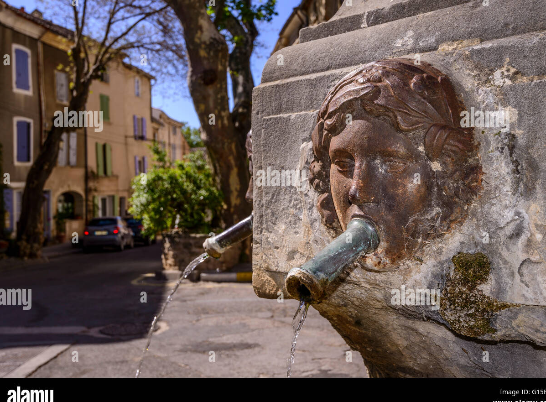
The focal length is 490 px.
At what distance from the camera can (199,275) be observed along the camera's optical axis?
10068mm

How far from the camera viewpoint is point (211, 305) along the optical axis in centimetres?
757

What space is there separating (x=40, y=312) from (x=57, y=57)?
47.2 feet

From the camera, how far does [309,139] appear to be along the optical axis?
176cm

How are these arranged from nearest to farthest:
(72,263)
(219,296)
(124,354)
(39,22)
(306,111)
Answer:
1. (306,111)
2. (124,354)
3. (219,296)
4. (72,263)
5. (39,22)

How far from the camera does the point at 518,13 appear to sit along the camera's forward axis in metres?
1.43

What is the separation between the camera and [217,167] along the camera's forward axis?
33.2 ft

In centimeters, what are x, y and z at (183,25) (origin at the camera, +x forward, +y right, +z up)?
(881, -161, 317)

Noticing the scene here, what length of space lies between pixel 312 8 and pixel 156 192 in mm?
8226

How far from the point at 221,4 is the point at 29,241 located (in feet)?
26.8

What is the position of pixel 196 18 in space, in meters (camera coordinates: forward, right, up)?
(8.64, -1.35, 3.24)

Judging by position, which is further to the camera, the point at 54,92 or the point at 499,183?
the point at 54,92

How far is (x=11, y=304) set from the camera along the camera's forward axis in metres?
7.97

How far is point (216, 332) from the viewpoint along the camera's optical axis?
6000 mm

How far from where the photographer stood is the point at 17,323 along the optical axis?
652 centimetres

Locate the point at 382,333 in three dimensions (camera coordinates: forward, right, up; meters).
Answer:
(1.78, 0.40, -0.49)

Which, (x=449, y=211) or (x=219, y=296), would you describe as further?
(x=219, y=296)

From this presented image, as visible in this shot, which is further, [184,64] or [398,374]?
[184,64]

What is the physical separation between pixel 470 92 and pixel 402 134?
0.24 meters

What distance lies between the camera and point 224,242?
213cm

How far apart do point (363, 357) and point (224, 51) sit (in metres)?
7.89

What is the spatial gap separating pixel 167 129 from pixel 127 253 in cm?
1741

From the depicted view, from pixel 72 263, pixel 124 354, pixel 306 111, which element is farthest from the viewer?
pixel 72 263
